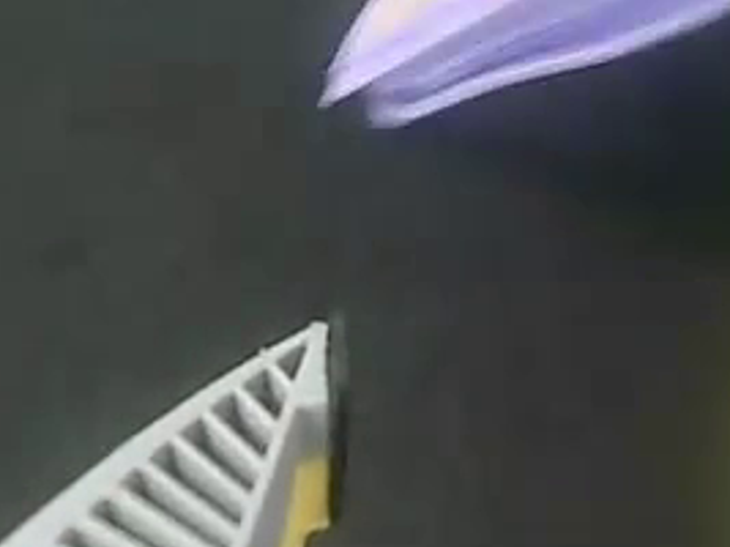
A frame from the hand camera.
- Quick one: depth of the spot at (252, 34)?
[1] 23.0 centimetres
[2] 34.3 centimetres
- 2
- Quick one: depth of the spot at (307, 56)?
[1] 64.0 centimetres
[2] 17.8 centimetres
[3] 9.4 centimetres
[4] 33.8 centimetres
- 4
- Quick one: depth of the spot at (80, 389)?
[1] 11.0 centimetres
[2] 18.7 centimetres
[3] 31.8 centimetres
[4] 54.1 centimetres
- 3
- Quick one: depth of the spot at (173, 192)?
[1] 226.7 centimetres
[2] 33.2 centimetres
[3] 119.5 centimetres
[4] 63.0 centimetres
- 2
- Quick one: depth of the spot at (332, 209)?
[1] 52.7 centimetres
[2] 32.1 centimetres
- 2
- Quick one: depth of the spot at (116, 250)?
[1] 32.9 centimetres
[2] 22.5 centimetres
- 1
